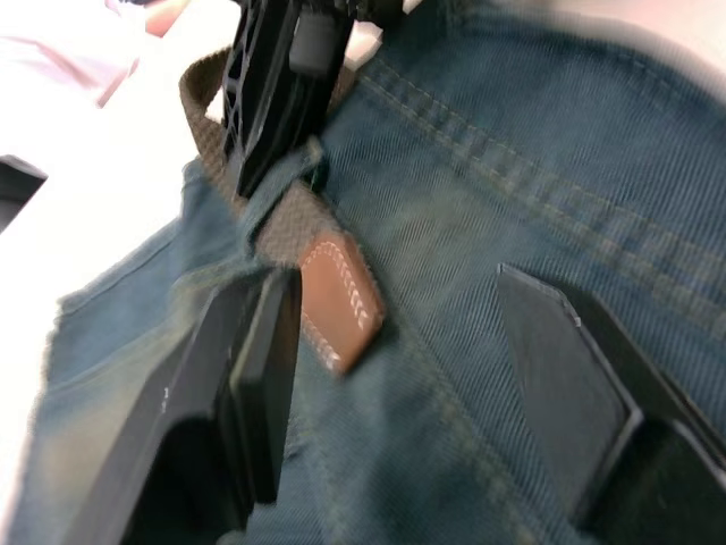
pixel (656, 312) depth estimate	3.5 inches
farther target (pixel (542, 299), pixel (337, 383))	Pixel (337, 383)
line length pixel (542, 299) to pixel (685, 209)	1.6 inches
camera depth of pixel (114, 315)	10.4 inches
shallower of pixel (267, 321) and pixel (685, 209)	Pixel (267, 321)
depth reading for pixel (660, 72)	4.0 inches
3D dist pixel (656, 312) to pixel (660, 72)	2.3 inches
